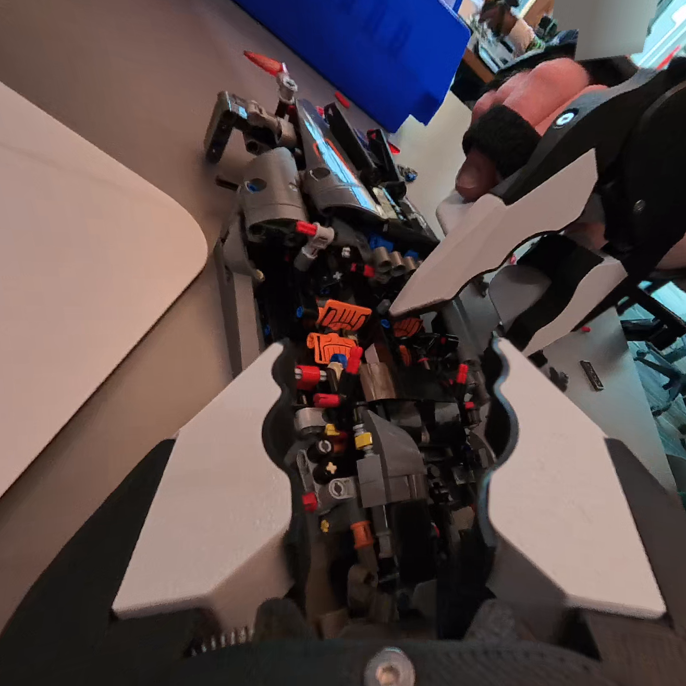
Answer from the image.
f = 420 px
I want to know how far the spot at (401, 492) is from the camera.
Approximately 13 centimeters
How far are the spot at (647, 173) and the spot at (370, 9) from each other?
Approximately 28 centimeters
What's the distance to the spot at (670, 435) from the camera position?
Approximately 229 centimeters
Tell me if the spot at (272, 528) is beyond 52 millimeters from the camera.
Yep
